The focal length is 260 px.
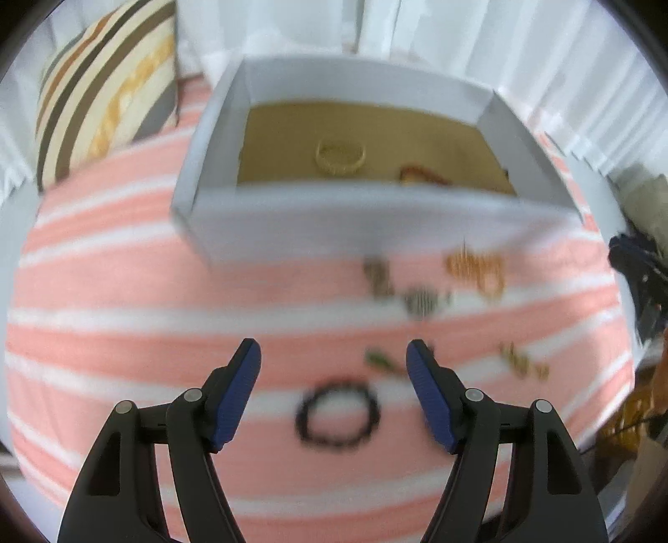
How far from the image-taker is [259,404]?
203 mm

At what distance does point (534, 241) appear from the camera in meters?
0.273

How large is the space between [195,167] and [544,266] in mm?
461

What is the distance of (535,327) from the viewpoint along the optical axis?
260 mm

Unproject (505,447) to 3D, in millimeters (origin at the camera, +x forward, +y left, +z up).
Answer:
(199, -202, -200)

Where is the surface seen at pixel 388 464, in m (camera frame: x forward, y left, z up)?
(0.191, -0.053, -0.176)

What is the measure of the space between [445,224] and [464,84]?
347 mm

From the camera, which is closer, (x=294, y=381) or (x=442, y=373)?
(x=442, y=373)

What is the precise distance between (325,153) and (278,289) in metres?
0.196

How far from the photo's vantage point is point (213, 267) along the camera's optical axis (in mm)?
245

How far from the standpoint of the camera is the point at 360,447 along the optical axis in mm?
197

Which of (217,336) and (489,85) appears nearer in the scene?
(217,336)

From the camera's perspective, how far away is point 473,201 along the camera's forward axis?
0.624 feet

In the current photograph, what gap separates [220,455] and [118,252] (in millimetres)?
259

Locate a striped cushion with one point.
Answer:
(105, 84)

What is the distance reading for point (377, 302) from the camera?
0.251 metres

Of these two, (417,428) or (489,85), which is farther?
(489,85)

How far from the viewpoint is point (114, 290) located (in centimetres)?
22.0
